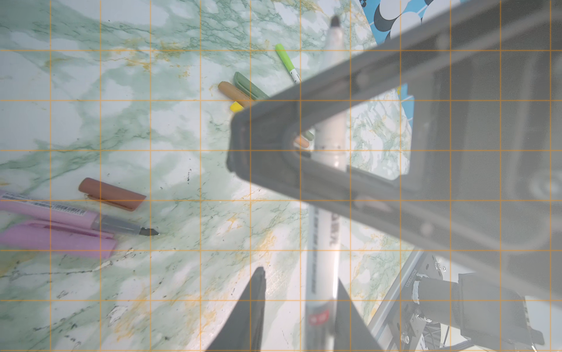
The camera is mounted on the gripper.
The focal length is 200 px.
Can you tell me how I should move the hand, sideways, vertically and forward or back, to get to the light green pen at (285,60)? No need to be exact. left by 1 cm, then up by 8 cm, then forward by 28 cm
